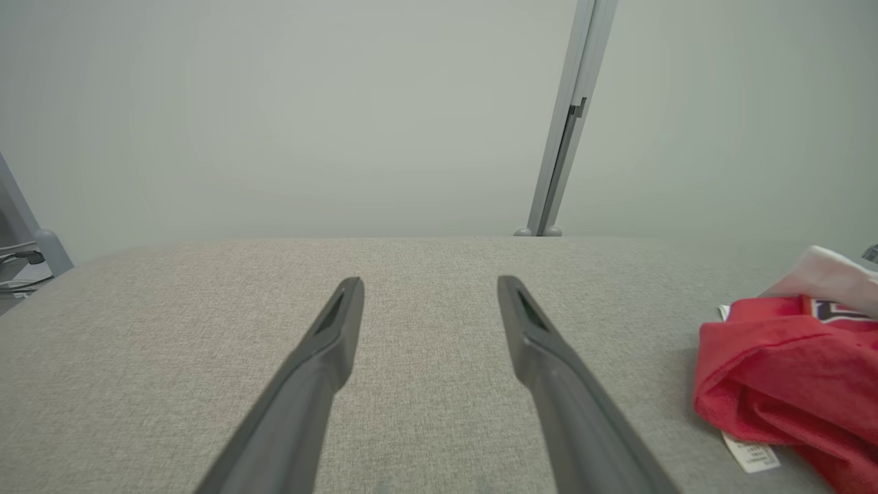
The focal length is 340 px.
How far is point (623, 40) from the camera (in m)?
0.561
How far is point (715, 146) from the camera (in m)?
0.680
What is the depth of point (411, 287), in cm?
30.5
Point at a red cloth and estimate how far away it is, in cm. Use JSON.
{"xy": [787, 362], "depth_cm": 16.4}
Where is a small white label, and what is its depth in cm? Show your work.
Pixel: (754, 453)
Endpoints: (730, 450), (779, 465)
Span in pixels = sqrt((779 - 730)^2 + (465 - 450)^2) = 51 px
True span: about 2.9 cm
Distance = focal length * true span / span in pixels = 340 * 2.9 / 51 = 19.3 cm
